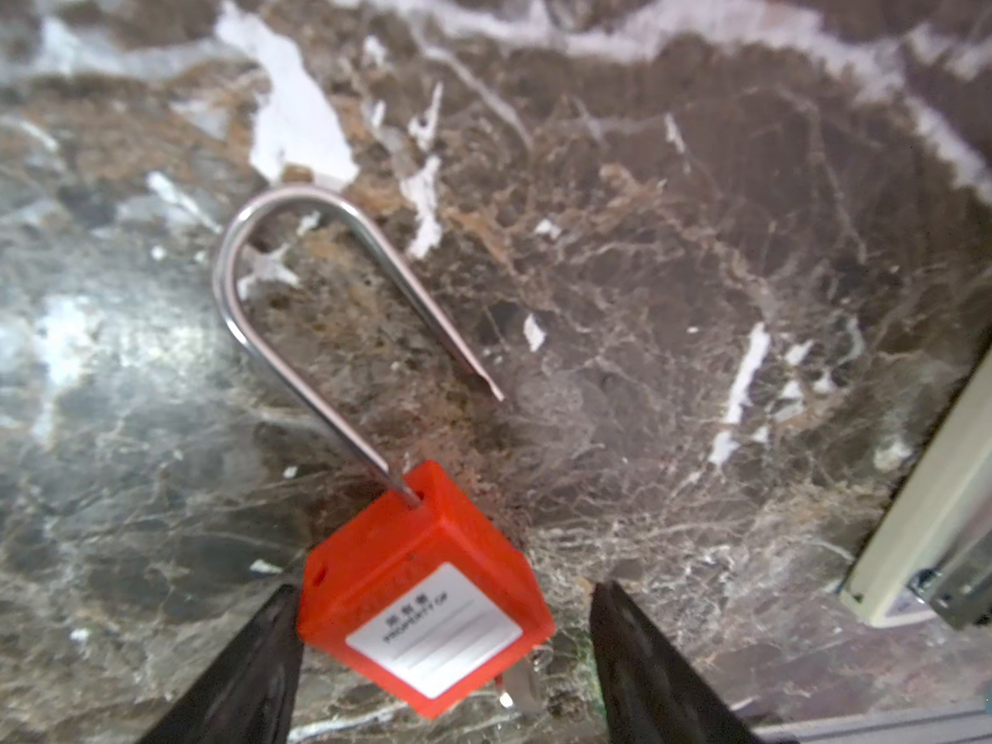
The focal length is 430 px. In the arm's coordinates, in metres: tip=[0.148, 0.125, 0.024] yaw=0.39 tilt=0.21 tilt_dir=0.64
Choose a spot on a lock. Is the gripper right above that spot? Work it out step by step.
Lock: at (423, 604)
Spot straight below the gripper: (443, 608)
Gap right in the picture ≈ -0.005 m
Gap up in the picture ≈ 0.007 m
Picture right, in the arm's axes = (cos(yaw), sin(yaw)) = (cos(0.39), sin(0.39)) = (0.925, 0.380)
Picture up, in the arm's axes = (-sin(yaw), cos(yaw)) = (-0.380, 0.925)
Move = gap right × picture right + gap up × picture up = -0.005 × (0.925, 0.380) + 0.007 × (-0.380, 0.925) = (-0.007, 0.005) m
Goal = tip + move = (0.148, 0.125) + (-0.007, 0.005) = (0.141, 0.130) m
Distance to move = √((-0.007)² + 0.005²) = 0.009 m
Lined up (within 0.02 m)? 0.009 < 0.02, so yes
